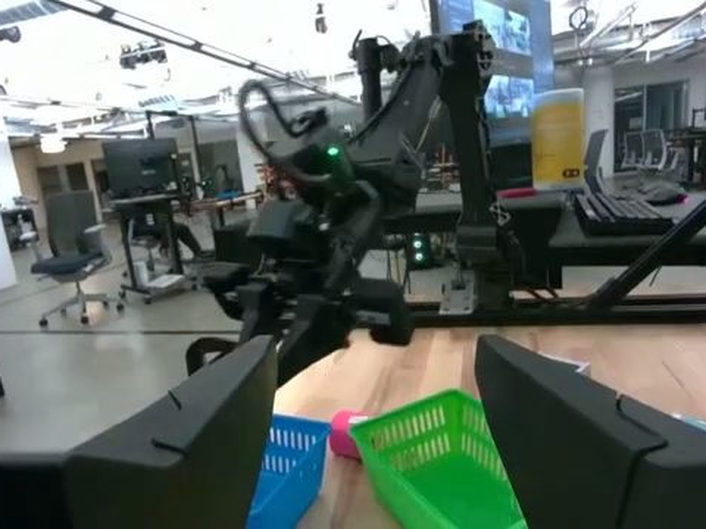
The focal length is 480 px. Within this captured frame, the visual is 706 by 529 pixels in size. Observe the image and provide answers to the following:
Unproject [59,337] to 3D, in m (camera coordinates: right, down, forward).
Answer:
(-2.336, 0.579, 3.684)

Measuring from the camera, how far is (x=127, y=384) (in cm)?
271.1

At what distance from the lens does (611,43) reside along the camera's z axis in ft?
13.607

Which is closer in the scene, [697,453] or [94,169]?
[697,453]

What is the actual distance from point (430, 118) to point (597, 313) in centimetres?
36.9

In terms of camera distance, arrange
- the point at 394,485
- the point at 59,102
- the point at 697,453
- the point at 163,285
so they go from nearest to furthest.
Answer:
the point at 697,453 → the point at 394,485 → the point at 163,285 → the point at 59,102

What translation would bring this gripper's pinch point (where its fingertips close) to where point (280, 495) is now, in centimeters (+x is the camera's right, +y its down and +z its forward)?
(-5.7, 14.0, 21.5)

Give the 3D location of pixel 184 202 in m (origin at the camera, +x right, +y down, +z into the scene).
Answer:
(-1.552, -0.577, 4.337)

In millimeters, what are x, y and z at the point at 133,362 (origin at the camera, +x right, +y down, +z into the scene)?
(-1432, 636, 3038)

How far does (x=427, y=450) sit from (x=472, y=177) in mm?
396

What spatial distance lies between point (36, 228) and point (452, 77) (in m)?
5.998

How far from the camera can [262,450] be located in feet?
0.301

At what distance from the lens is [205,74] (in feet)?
15.571

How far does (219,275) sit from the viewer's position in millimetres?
415

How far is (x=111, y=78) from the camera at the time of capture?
4666 millimetres

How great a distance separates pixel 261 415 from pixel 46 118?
19.093ft

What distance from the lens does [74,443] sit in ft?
6.973

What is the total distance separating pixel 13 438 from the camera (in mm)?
2213

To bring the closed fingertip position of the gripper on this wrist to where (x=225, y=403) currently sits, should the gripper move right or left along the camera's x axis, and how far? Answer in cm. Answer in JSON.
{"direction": "left", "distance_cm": 2.6}

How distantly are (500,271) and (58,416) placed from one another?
2.537m

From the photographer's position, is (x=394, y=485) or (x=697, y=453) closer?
(x=697, y=453)

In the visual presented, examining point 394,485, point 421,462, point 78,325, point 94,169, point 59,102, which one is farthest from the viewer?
point 94,169

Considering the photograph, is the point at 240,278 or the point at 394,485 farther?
the point at 240,278

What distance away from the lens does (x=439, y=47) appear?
557 millimetres

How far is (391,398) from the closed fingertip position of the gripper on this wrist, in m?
0.443

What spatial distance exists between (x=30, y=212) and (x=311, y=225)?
5990 mm

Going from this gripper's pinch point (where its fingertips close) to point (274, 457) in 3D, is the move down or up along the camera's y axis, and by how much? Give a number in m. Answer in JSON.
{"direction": "down", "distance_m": 0.147}
